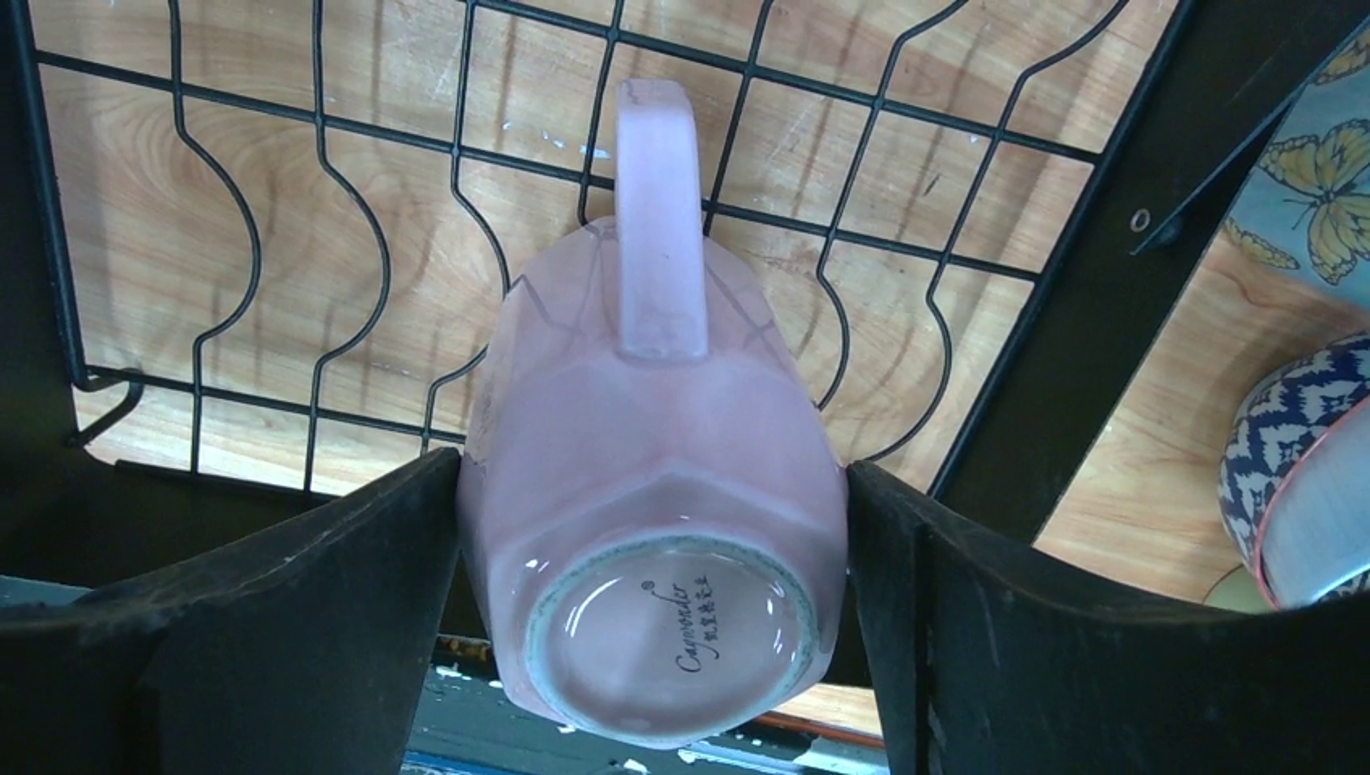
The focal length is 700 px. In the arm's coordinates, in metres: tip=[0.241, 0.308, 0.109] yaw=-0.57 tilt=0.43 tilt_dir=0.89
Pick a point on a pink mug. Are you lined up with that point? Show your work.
Pink mug: pixel (653, 485)
Spot straight below the gripper: (650, 467)
Offset right in the picture ≈ 0.001 m
Offset up in the picture ≈ 0.024 m, after correcting for the viewing angle (in raw pixels, the point is below the landing spot)
Picture right, in the arm's axes = (cos(yaw), sin(yaw)) = (cos(-0.57), sin(-0.57)) = (0.842, -0.540)
Picture up, in the arm's axes = (-sin(yaw), cos(yaw)) = (0.540, 0.842)
Move = offset right * picture right + offset up * picture up = 0.001 * (0.842, -0.540) + 0.024 * (0.540, 0.842) = (0.014, 0.020) m
New position = tip + move = (0.241, 0.308) + (0.014, 0.020) = (0.255, 0.328) m
Length of the move = sqrt(0.014^2 + 0.020^2) = 0.024 m
Lined up (within 0.02 m)? 0.024 >= 0.02, so no
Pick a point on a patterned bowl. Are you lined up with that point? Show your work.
Patterned bowl: pixel (1291, 472)
Spot straight below the gripper: (650, 467)
Offset right in the picture ≈ 0.192 m
Offset up in the picture ≈ -0.035 m
Picture right, in the arm's axes = (cos(yaw), sin(yaw)) = (cos(-0.57), sin(-0.57)) = (0.842, -0.540)
Picture up, in the arm's axes = (-sin(yaw), cos(yaw)) = (0.540, 0.842)
Move = offset right * picture right + offset up * picture up = 0.192 * (0.842, -0.540) + (-0.035) * (0.540, 0.842) = (0.143, -0.133) m
New position = tip + move = (0.241, 0.308) + (0.143, -0.133) = (0.384, 0.175) m
Length of the move = sqrt(0.143^2 + (-0.133)^2) = 0.195 m
Lined up (within 0.02 m)? 0.195 >= 0.02, so no
